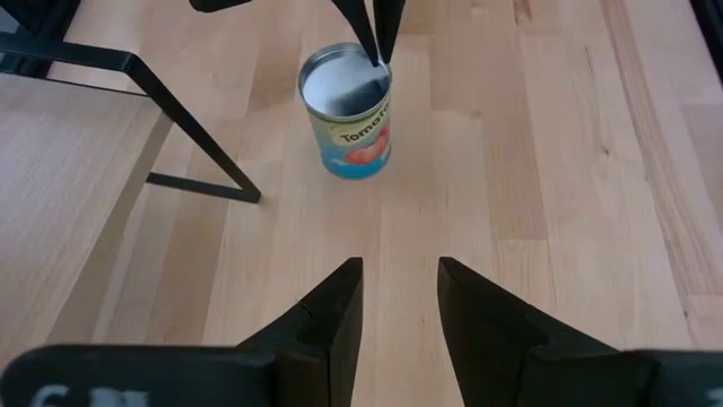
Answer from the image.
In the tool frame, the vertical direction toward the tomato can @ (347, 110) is up.
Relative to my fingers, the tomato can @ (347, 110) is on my left.
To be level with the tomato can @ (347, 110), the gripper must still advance 16.4cm.
